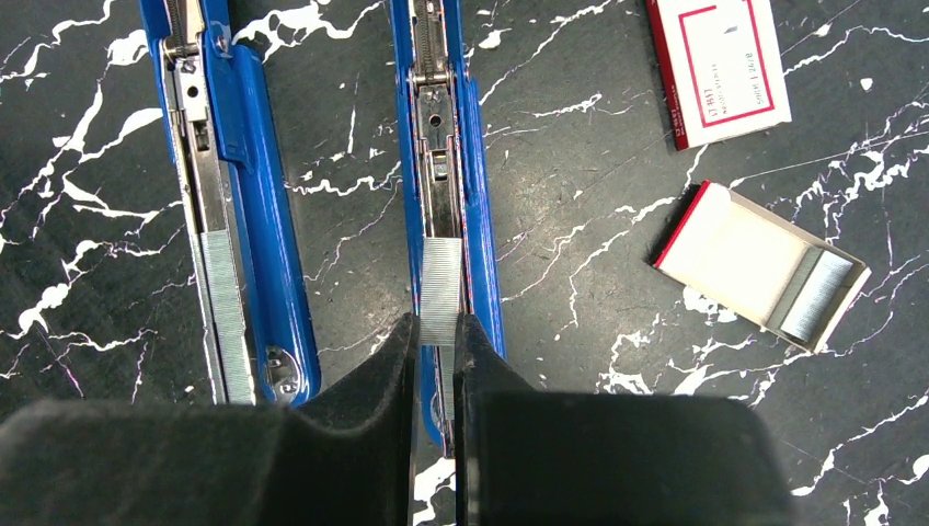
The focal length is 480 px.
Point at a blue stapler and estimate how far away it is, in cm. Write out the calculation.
Pixel: (260, 344)
Endpoints: (185, 209), (284, 190)
Span in pixels = √((284 - 185)² + (209 - 190)²) = 101 px
True span ≈ 3.6 cm
Distance from the camera = focal length · true span / span in pixels = 480 · 3.6 / 101 = 17.1 cm
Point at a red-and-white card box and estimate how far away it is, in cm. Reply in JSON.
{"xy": [714, 33], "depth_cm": 17.3}
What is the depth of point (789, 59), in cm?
18.3
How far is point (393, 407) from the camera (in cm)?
8.3
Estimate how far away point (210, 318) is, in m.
0.173
